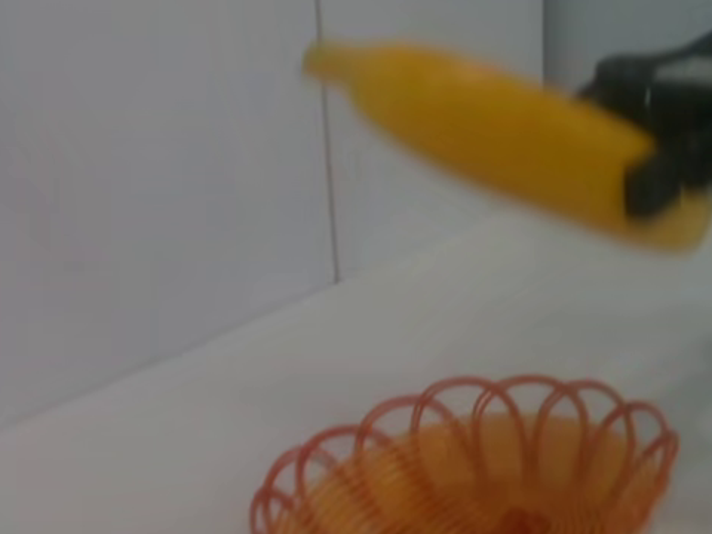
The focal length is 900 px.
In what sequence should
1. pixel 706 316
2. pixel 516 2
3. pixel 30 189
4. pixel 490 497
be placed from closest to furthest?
pixel 490 497
pixel 30 189
pixel 706 316
pixel 516 2

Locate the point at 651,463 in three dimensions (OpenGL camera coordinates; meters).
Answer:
(0.122, -0.081, -0.373)

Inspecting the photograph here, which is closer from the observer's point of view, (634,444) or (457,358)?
(634,444)

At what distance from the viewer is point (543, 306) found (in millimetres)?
641

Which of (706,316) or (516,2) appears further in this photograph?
(516,2)

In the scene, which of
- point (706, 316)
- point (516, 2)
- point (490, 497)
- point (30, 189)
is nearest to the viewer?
point (490, 497)

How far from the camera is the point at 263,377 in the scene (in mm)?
556

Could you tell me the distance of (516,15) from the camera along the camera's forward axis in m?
0.88

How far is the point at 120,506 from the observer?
424 mm

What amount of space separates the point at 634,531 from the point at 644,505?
2.3 centimetres

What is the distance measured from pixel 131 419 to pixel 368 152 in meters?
0.30

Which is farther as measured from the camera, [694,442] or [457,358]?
[457,358]

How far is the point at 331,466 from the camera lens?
14.31 inches

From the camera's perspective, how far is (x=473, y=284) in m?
0.70

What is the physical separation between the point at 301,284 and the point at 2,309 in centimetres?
24.4

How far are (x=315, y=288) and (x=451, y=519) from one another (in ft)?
1.16

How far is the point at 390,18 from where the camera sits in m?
0.71

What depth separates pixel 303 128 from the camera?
654 mm

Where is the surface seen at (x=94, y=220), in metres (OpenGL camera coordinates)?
(-0.151, 0.027, -0.529)

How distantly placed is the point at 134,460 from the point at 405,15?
42.8 centimetres

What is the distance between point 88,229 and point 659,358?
34.4cm

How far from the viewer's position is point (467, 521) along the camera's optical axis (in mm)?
369

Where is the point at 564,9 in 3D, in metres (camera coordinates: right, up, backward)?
(0.216, 0.268, -0.928)
